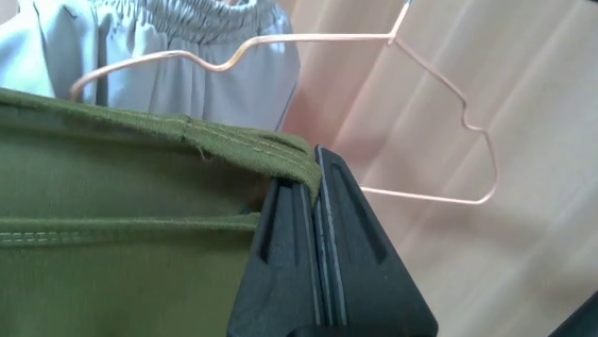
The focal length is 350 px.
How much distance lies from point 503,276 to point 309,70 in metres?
0.372

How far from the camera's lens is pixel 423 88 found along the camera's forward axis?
435mm

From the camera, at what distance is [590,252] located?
0.422m

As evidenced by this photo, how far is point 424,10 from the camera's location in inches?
16.36

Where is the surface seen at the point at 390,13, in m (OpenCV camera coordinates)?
(0.111, -0.189, 0.429)

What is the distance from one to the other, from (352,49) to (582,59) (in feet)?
0.801

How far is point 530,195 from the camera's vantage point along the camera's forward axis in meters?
0.424

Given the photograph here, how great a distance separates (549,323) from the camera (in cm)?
45.8

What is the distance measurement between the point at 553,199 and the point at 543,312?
155 mm

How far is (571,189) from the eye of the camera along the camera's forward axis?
1.337 ft

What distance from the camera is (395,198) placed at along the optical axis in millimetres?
478

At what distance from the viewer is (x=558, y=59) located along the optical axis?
38.2 centimetres

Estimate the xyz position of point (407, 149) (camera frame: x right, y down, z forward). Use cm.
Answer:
(14.1, -2.4, 45.8)

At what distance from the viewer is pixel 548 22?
1.235 ft

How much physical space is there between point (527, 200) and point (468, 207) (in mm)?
64

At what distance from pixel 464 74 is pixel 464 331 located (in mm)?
347

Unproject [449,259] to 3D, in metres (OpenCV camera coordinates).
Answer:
(0.204, 0.124, 0.475)

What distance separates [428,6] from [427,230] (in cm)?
28.0
